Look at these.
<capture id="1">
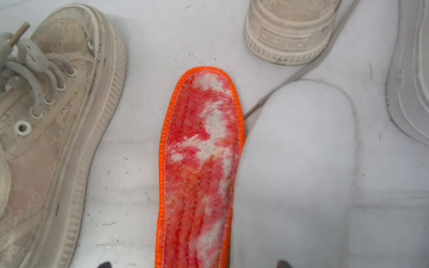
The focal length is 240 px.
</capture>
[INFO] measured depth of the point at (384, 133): 208 mm
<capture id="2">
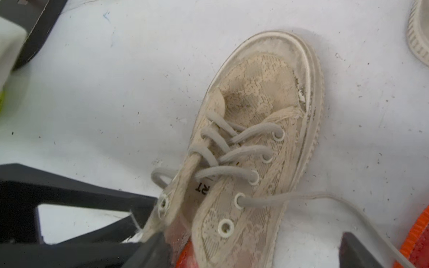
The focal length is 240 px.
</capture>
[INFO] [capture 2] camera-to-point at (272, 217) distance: 158 mm
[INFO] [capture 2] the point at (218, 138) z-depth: 164 mm
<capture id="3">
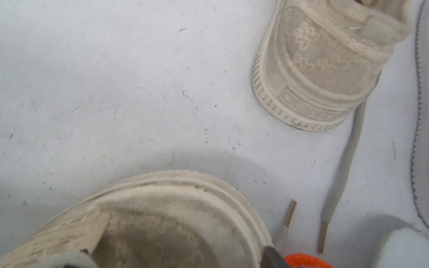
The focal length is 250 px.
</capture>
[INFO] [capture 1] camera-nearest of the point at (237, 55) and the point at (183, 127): the point at (183, 127)
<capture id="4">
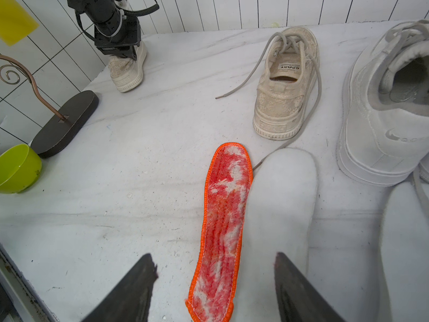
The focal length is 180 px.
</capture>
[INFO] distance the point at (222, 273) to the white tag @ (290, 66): 309 mm
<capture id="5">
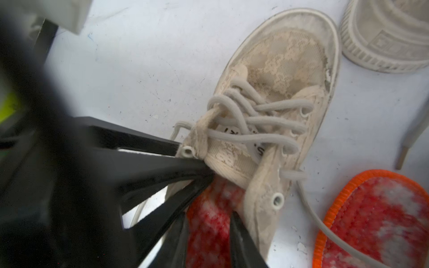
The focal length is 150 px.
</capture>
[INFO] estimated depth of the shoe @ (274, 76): 129 mm
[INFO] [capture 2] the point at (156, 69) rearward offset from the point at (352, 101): 100 mm
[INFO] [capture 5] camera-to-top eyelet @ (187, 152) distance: 96 mm
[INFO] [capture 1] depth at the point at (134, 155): 215 mm
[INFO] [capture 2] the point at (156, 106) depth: 278 mm
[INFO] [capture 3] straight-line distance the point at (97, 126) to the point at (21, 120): 57 mm
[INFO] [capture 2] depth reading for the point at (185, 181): 151 mm
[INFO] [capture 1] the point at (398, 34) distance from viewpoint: 237 mm
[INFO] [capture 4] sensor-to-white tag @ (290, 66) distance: 303 mm
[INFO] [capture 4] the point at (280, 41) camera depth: 298 mm
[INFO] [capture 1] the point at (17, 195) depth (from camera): 143 mm
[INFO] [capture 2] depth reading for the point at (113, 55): 326 mm
